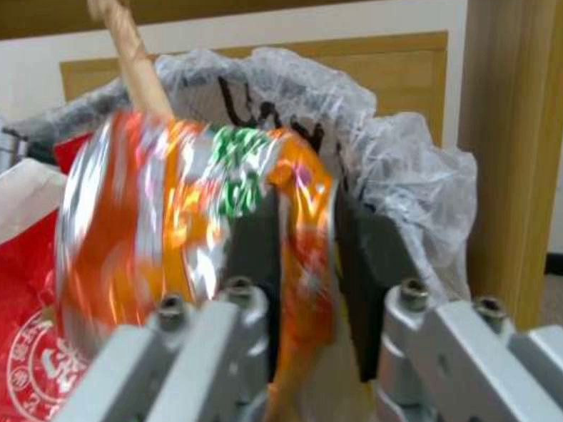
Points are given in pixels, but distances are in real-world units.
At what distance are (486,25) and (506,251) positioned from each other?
295mm

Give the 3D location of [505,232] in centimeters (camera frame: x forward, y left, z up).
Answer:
(46.5, -30.5, -2.1)

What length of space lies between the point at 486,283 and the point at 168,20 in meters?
0.825

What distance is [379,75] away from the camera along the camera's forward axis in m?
0.436

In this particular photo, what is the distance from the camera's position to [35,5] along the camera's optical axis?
94.3 centimetres

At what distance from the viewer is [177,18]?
2.837 feet

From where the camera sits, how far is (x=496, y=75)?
1.670 ft

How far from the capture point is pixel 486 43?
1.851 ft

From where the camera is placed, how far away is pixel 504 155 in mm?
474

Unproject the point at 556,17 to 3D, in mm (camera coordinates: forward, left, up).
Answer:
(347, -279, 147)

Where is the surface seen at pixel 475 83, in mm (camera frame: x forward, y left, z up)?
(617, -349, 173)

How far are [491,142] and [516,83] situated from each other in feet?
0.333

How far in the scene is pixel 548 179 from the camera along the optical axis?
1.246 ft

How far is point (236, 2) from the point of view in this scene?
2.676ft

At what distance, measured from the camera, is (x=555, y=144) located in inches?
14.45
